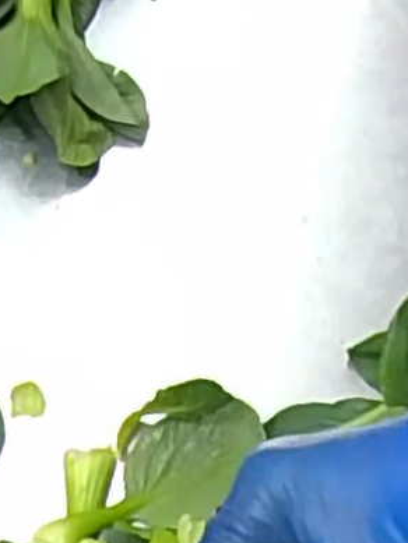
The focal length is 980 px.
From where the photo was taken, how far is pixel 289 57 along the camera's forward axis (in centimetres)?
56.1

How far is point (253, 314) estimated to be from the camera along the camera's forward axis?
48.8cm

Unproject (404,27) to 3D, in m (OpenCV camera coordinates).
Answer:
(0.116, -0.141, 0.567)

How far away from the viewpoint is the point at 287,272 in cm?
49.8

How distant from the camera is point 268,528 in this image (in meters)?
0.280

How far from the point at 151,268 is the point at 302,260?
76mm

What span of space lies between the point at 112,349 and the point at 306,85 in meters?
0.191

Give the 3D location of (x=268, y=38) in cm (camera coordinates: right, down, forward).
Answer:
(3.9, -13.8, 57.3)

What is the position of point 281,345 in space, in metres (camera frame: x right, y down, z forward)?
(0.037, 0.035, 0.481)

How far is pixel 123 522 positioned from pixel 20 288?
0.126 m

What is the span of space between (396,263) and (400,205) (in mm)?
36

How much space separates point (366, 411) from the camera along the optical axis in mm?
462

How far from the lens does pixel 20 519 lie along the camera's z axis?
17.57 inches

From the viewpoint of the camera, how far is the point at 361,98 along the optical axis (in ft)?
1.802

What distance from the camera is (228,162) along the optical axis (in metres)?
0.530

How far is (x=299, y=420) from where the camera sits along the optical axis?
464 mm

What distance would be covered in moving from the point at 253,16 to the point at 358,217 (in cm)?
15.4

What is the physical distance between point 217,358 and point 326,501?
20.3 centimetres
